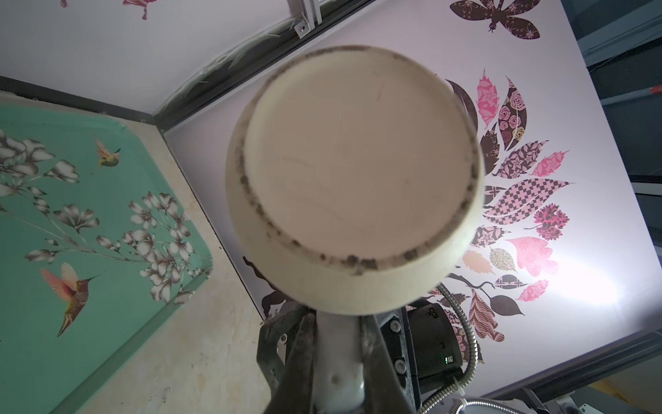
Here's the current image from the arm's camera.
does the camera sit more than 70 centimeters from the spot at pixel (78, 116)
Answer in JSON.
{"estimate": false}
distance camera the spot at pixel (86, 37)
In centimetres, please. Answer in JSON.
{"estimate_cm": 32.6}
What's the distance from my viewpoint to the spot at pixel (283, 355), in centimetres? Answer in JSON.
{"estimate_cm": 14.5}
When you look at this picture and think about how far things are from the camera, which would you say is nearer, the spot at pixel (93, 174) or the spot at pixel (222, 362)? Answer in JSON.
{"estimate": "spot at pixel (93, 174)"}
Tell me if the spot at pixel (131, 117) is beyond 80 centimeters from the camera. Answer in JSON.
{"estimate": false}
